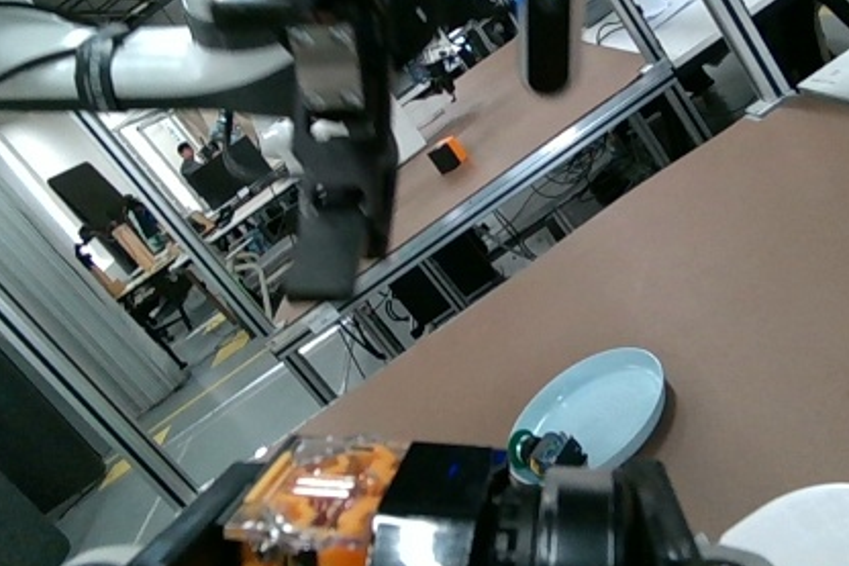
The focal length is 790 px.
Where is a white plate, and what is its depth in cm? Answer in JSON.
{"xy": [609, 401], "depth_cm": 79.9}
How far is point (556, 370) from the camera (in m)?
0.94
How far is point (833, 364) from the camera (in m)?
0.66
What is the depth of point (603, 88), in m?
1.99
